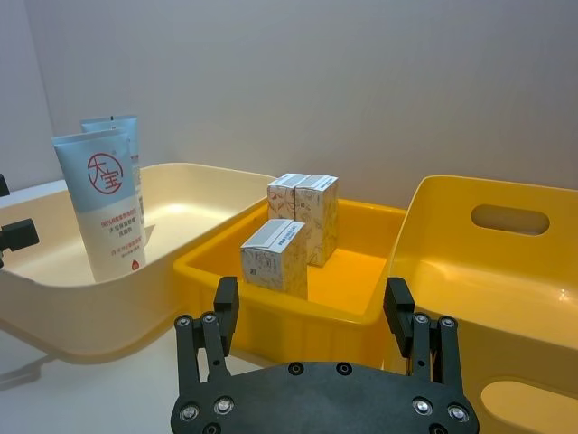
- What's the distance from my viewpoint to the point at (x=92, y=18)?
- 600 millimetres
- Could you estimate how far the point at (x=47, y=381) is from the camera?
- 280 millimetres
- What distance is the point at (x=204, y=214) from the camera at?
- 600 millimetres
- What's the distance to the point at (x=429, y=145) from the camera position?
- 434 millimetres
